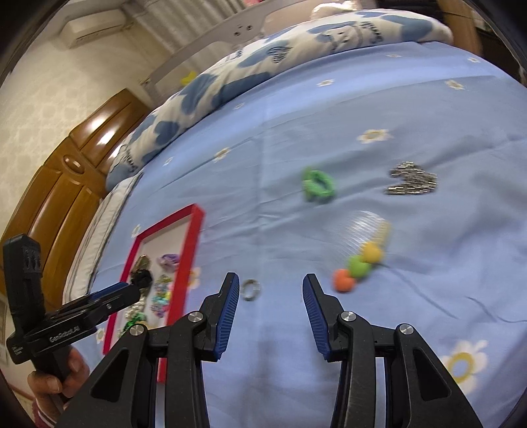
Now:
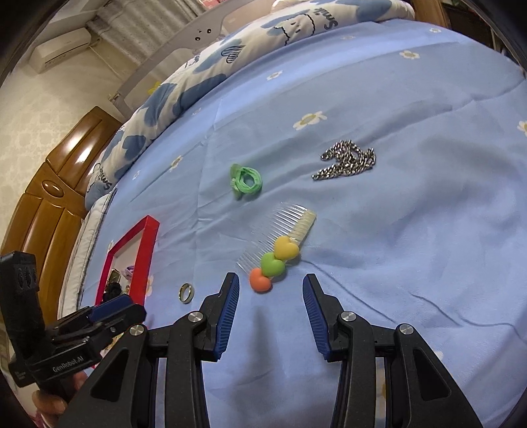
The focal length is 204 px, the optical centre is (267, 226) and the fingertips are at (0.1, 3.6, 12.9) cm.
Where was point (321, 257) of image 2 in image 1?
[399, 263]
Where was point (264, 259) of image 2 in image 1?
[352, 261]
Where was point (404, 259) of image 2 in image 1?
[463, 270]
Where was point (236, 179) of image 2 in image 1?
[310, 181]
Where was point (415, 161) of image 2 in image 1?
[469, 191]
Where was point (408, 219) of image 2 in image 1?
[463, 237]
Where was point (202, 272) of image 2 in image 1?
[270, 269]
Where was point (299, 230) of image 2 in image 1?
[379, 238]
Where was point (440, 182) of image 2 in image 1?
[487, 211]
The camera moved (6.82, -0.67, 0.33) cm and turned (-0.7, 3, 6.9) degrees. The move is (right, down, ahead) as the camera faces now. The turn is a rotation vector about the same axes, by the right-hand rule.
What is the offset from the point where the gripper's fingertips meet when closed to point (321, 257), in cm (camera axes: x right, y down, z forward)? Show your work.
Same point in image 1: (399, 263)
Lens distortion: too large to triangulate
Depth by eye ≈ 15.1 cm
Right of the camera = (x − centre x) × depth ÷ focal length = (321 − 267) × 15.1 ÷ 204 = 4.0 cm
Down from the camera = (y − centre y) × depth ÷ focal length = (257 − 226) × 15.1 ÷ 204 = 2.3 cm
From the fingertips = (right, down, depth) − fingertips = (4.0, 2.3, 15.1) − (0.1, 3.6, 12.9) = (3.9, -1.3, 2.2) cm
Between the fingers? no
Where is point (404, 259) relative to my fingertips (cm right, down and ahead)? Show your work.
Same point in image 1: (463, 270)
Lens distortion: too large to triangulate
Depth by eye ≈ 11.5 cm
Right of the camera ≈ 9.3 cm
Down from the camera ≈ 2.3 cm
From the fingertips = (right, down, depth) − fingertips = (9.3, 2.3, 11.5) − (0.1, 3.6, 12.9) = (9.2, -1.3, -1.4) cm
Between the fingers? no
